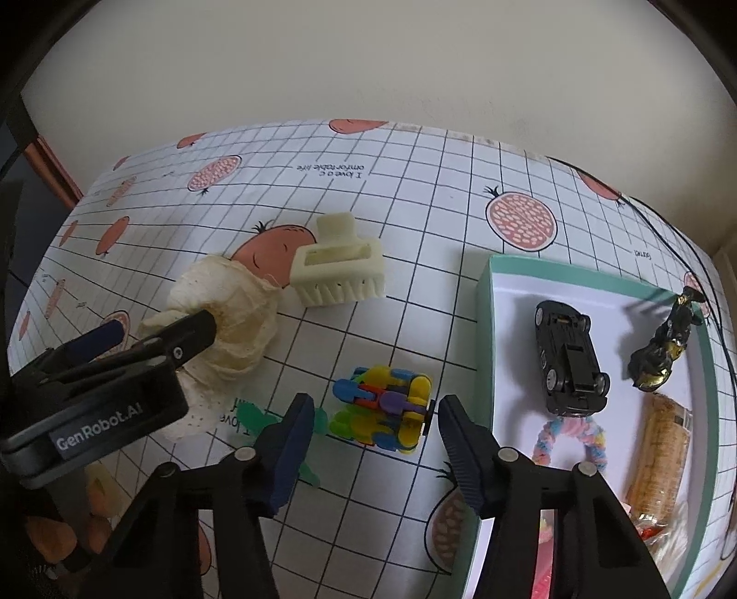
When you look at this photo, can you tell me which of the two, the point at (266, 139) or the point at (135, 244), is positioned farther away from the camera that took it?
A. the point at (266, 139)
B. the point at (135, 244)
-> A
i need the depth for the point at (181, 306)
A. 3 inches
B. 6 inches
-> B
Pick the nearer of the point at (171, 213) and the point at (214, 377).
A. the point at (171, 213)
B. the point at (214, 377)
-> B
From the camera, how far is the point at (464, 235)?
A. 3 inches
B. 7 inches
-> B
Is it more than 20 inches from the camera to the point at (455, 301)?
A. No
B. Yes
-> A
